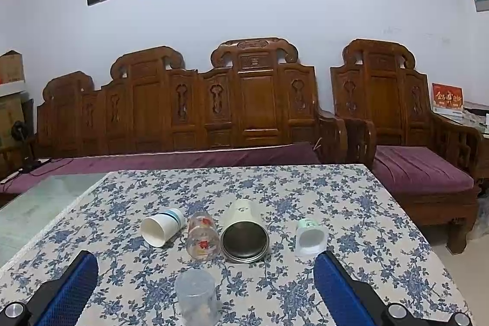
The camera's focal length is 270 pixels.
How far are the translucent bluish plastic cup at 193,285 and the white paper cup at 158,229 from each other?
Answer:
23.2 centimetres
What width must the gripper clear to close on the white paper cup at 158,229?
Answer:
6.2 centimetres
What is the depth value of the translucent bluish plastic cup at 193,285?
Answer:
34.3 centimetres
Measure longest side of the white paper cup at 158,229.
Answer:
10.2 centimetres
